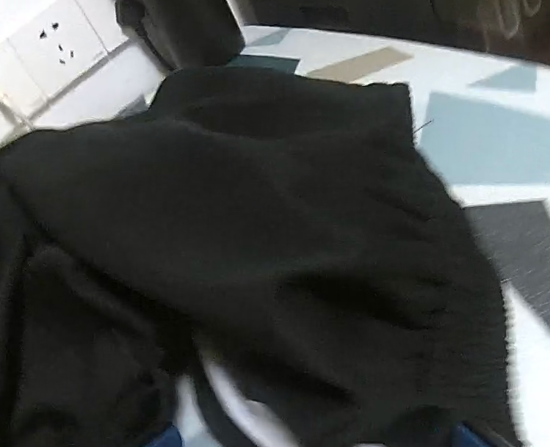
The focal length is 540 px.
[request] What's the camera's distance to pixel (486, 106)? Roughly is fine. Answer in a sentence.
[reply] Pixel (486, 106) is at a depth of 14in.
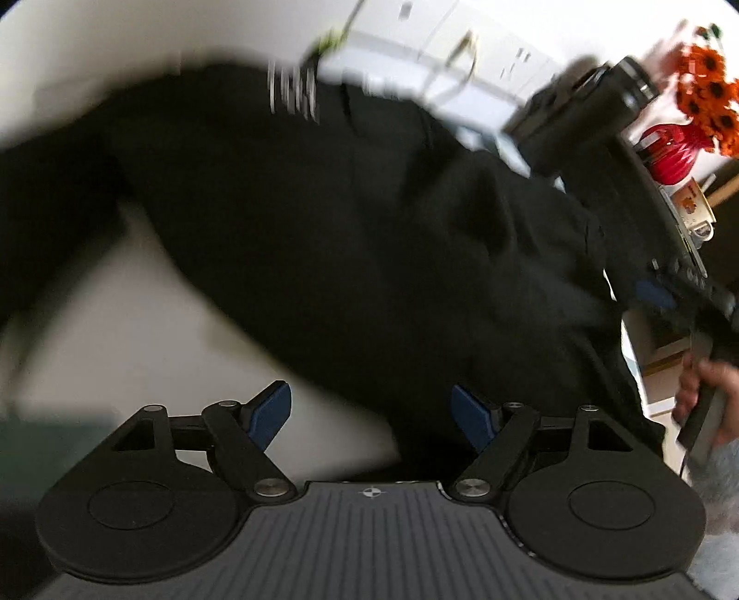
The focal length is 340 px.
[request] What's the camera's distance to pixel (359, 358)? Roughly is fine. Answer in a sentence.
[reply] Pixel (359, 358) is at a depth of 8in.
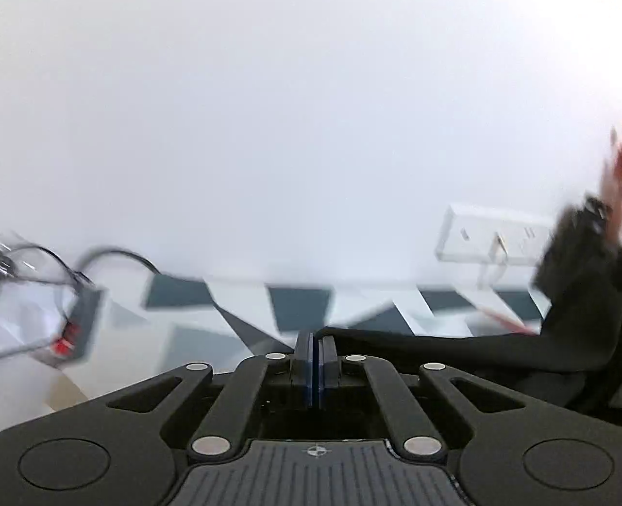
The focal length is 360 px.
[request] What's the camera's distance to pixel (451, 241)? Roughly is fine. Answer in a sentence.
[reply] Pixel (451, 241) is at a depth of 24in.
